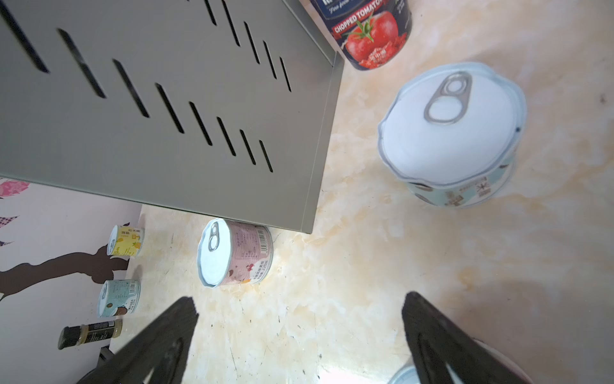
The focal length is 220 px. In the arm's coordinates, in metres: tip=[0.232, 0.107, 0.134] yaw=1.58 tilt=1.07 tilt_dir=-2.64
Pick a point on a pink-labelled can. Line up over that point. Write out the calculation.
Pink-labelled can: at (235, 245)
Going straight down, the gripper lands at: (390, 294)
Gap right in the image ≈ -0.139 m
Gap up in the image ≈ 0.044 m
Image right, in the arm's axes = (cos(yaw), sin(yaw)) = (cos(1.58), sin(1.58)) = (-0.009, 1.000)
Image up, in the arm's axes = (-sin(yaw), cos(yaw)) = (-1.000, -0.009)
Move = gap right · image right + gap up · image up = -0.139 · (-0.009, 1.000) + 0.044 · (-1.000, -0.009) = (-0.043, -0.139) m
Goal = tip + move = (0.232, 0.107) + (-0.043, -0.139) = (0.189, -0.032) m
Distance to move = √((-0.043)² + (-0.139)²) = 0.145 m
Lined up already (within 0.02 m)? 0.145 ≥ 0.02, so no
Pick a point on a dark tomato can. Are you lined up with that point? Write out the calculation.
Dark tomato can: at (369, 26)
Going straight down, the gripper lands at: (390, 294)
Gap right in the image ≈ 0.040 m (as if seen from straight overhead; perspective puts the point's pixel left of the landing spot)
Gap up in the image ≈ 0.213 m
Image right, in the arm's axes = (cos(yaw), sin(yaw)) = (cos(1.58), sin(1.58)) = (-0.009, 1.000)
Image up, in the arm's axes = (-sin(yaw), cos(yaw)) = (-1.000, -0.009)
Move = gap right · image right + gap up · image up = 0.040 · (-0.009, 1.000) + 0.213 · (-1.000, -0.009) = (-0.213, 0.038) m
Goal = tip + move = (0.232, 0.107) + (-0.213, 0.038) = (0.019, 0.145) m
Distance to move = √((-0.213)² + 0.038²) = 0.216 m
Lined up (within 0.02 m)? 0.216 ≥ 0.02, so no
